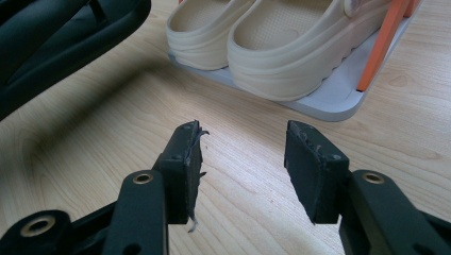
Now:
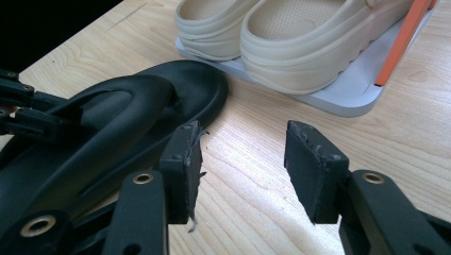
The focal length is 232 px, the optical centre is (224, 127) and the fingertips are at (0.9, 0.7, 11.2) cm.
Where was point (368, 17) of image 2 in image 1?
[348, 26]
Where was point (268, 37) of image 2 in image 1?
[254, 47]
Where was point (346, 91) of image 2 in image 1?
[330, 97]
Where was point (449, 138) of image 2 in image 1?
[427, 140]
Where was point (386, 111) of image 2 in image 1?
[368, 115]
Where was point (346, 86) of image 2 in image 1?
[329, 92]
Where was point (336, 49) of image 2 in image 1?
[319, 56]
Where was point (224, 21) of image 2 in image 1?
[213, 32]
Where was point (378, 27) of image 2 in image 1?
[358, 35]
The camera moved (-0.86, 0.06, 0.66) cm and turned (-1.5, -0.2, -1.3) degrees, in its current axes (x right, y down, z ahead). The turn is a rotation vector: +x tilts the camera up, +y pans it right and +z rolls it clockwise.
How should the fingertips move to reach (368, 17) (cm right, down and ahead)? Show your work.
Match in image 1: (348, 26)
Lens distortion: small
Corrected for the turn = (348, 26) rotated by (1.5, 0.2, 1.3) degrees = (353, 21)
Disparity in x = 353 - 368 = -15 px
Pixels from centre = 353 - 224 = 129 px
Depth = (focal length * move right - pixels from centre * move ahead) / disparity = (232 * (-0.86) - 129 * 0.66) / (-15) = (-199.52 - 85.14) / (-15) = -284.66 / (-15) = 19.0 cm
Right of the camera = (x - centre x) * depth / focal length = (368 - 224) * 19.0 / 232 = 11.8 cm
Down from the camera = (y - centre y) * depth / focal length = (17 - 127) * 19.0 / 232 = -9.0 cm
Offset = (right, down, depth) - fingertips = (11.8, -9.0, 19.0) - (0.9, 0.7, 11.2) = (10.9, -9.7, 7.8) cm
If I closed now, would that point be between the fingertips? no
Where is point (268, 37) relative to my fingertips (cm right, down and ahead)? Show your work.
Match in image 1: (254, 47)
Lens distortion: small
Corrected for the turn = (254, 47) rotated by (1.5, 0.2, 1.3) degrees = (257, 41)
Disparity in x = 257 - 268 = -11 px
Pixels from centre = 257 - 224 = 33 px
Depth = (focal length * move right - pixels from centre * move ahead) / disparity = (232 * (-0.86) - 33 * 0.66) / (-11) = (-199.52 - 21.78) / (-11) = -221.3 / (-11) = 20.1 cm
Right of the camera = (x - centre x) * depth / focal length = (268 - 224) * 20.1 / 232 = 3.8 cm
Down from the camera = (y - centre y) * depth / focal length = (37 - 127) * 20.1 / 232 = -7.8 cm
Offset = (right, down, depth) - fingertips = (3.8, -7.8, 20.1) - (0.9, 0.7, 11.2) = (2.9, -8.5, 8.9) cm
If I closed now, would that point be between the fingertips? no
